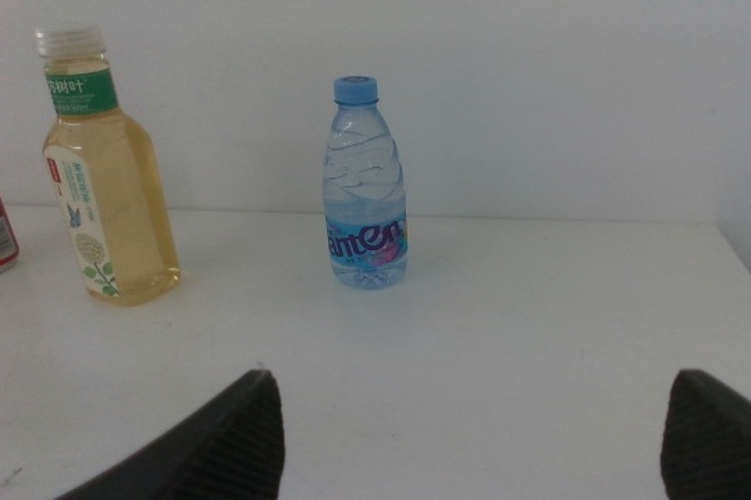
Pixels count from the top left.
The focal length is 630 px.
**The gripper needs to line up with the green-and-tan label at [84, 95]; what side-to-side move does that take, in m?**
0.248 metres to the left or so.

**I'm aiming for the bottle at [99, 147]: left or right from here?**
Left!

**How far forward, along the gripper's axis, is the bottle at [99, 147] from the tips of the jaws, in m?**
Close to 0.335 metres.

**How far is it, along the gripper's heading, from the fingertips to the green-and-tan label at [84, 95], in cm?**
That'd be 33.3 centimetres.

